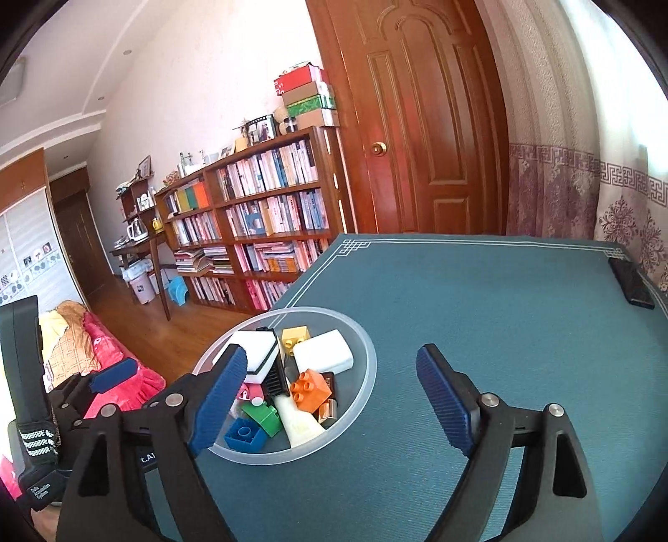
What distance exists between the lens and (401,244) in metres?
0.547

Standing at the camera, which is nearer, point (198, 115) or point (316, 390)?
point (316, 390)

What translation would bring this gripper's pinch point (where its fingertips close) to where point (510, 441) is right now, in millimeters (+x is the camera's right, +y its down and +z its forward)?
(50, 10, -81)

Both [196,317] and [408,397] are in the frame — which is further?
[196,317]

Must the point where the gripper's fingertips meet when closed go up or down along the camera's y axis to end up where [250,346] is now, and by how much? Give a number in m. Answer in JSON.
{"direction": "down", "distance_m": 0.030}

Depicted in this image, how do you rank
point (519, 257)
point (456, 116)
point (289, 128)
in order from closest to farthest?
point (519, 257) < point (456, 116) < point (289, 128)

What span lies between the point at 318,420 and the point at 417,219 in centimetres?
113.3

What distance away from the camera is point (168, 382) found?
50.27 inches

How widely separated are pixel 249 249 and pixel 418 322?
143.2cm

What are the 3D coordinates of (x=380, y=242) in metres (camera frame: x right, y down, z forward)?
(0.116, -0.083, 0.577)

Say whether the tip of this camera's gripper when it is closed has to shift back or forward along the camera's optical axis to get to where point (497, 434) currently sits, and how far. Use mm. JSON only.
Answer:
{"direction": "back", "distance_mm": 77}

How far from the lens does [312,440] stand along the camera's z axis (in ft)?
0.580

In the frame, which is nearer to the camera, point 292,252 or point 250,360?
point 250,360

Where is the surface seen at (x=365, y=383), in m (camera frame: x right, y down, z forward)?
(0.033, 0.097, 0.222)

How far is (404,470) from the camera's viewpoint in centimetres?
16.5

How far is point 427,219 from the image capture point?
1153 millimetres

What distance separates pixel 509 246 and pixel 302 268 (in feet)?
3.835

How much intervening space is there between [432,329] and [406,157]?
992mm

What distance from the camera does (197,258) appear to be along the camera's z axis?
179.9 centimetres

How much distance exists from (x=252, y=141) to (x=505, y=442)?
4.981ft

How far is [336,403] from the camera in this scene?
232 millimetres

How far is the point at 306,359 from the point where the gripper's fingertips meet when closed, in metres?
0.153

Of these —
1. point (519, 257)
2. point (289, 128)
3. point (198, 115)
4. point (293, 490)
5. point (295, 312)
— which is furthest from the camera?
point (198, 115)

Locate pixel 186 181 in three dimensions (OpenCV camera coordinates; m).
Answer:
(-1.036, -0.699, 1.556)

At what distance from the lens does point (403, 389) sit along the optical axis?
241 millimetres

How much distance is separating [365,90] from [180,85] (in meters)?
1.542

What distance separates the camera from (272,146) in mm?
1147
